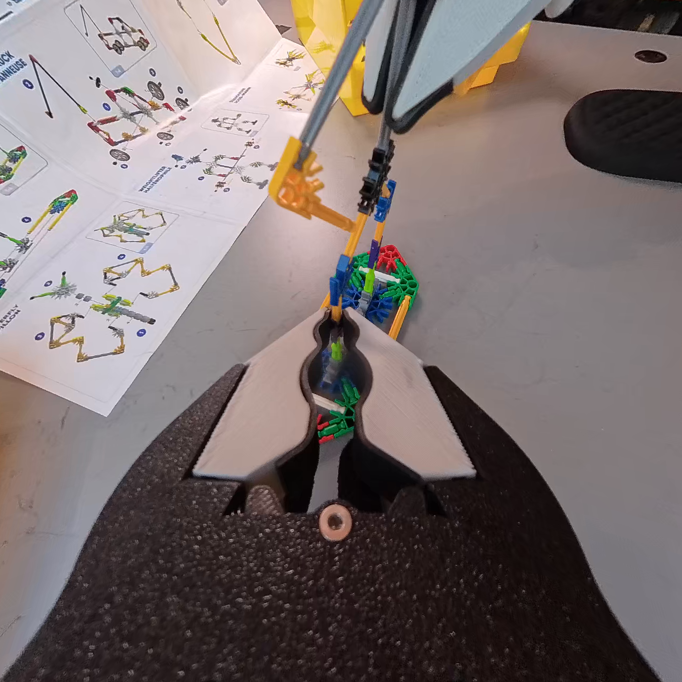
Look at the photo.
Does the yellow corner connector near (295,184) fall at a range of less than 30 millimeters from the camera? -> No.
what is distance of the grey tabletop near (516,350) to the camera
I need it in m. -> Approximately 0.196 meters.
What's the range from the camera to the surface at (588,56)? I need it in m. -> Approximately 0.379 meters.
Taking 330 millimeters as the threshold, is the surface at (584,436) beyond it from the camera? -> No.
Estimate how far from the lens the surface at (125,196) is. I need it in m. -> Approximately 0.295 meters.
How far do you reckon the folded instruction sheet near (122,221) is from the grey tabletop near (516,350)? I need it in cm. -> Approximately 36.5 centimeters.
